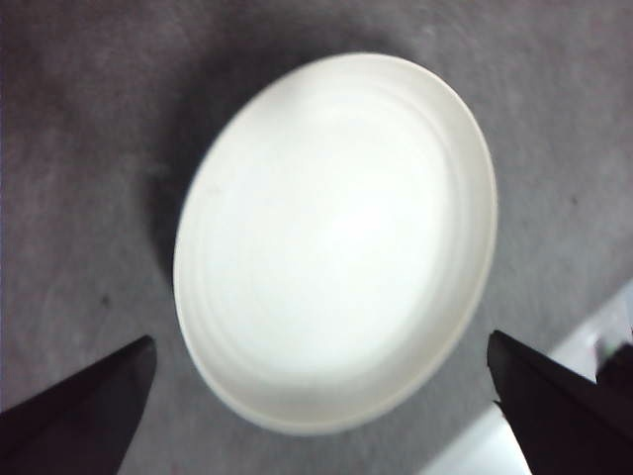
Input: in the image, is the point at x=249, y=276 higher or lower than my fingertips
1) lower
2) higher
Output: 2
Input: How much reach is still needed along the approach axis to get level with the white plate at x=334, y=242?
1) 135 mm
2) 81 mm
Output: 1
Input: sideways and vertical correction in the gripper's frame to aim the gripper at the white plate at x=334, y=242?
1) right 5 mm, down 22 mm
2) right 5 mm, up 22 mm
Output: 1
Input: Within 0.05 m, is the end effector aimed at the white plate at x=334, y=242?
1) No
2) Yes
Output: 2
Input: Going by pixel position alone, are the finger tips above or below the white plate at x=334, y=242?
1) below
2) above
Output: 1
